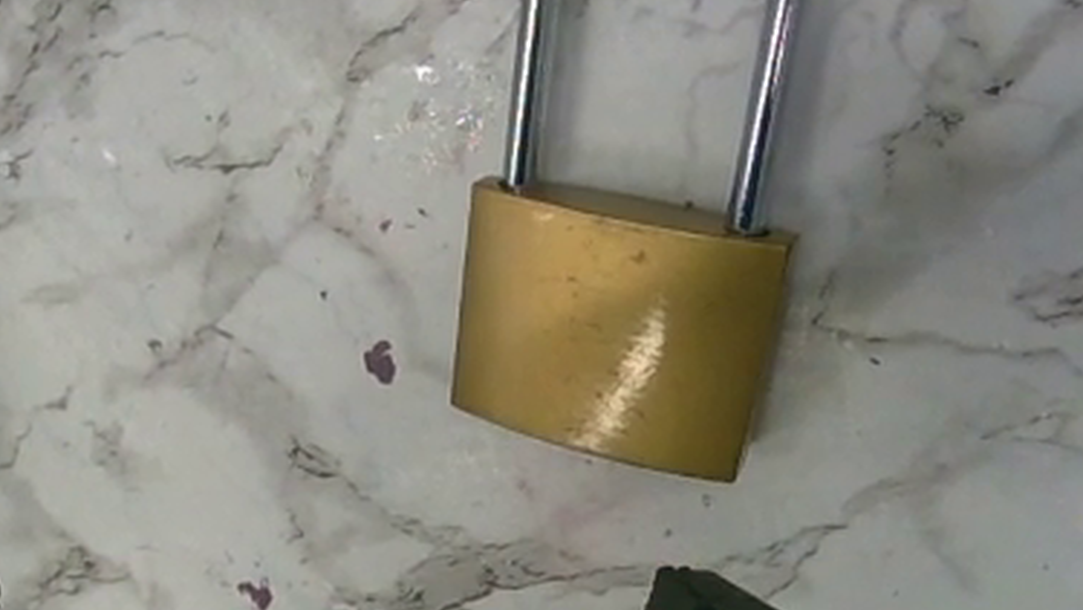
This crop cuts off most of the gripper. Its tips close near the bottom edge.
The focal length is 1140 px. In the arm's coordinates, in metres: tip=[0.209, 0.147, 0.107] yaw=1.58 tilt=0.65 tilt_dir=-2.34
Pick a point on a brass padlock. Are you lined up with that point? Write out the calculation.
Brass padlock: at (619, 316)
Going straight down, the gripper lands at: (543, 402)
Gap right in the image ≈ 0.013 m
Gap up in the image ≈ 0.018 m
Image right, in the arm's axes = (cos(yaw), sin(yaw)) = (cos(1.58), sin(1.58)) = (-0.009, 1.000)
Image up, in the arm's axes = (-sin(yaw), cos(yaw)) = (-1.000, -0.009)
Move = gap right · image right + gap up · image up = 0.013 · (-0.009, 1.000) + 0.018 · (-1.000, -0.009) = (-0.018, 0.013) m
Target = tip + move = (0.209, 0.147) + (-0.018, 0.013) = (0.191, 0.160) m
Distance to move = √((-0.018)² + 0.013²) = 0.022 m
Lined up (within 0.02 m)? 0.022 ≥ 0.02, so no
